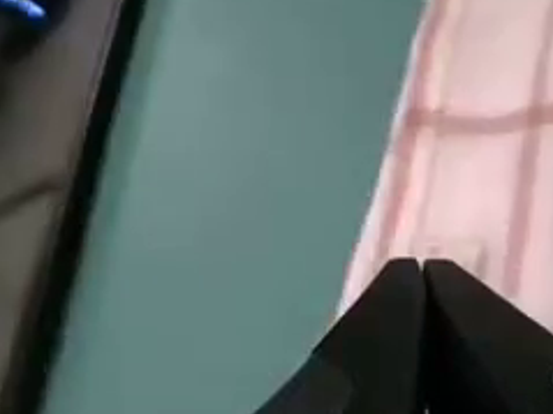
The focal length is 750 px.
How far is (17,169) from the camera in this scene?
3.092 meters

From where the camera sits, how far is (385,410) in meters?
0.064

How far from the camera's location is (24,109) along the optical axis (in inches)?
131.94

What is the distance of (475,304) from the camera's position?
8.7cm

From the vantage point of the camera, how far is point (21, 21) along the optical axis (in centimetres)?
363.2

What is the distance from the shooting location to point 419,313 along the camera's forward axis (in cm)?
8.6

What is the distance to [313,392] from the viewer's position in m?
0.068

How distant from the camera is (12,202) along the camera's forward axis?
299.9 cm

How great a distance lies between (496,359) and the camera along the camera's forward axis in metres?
0.073
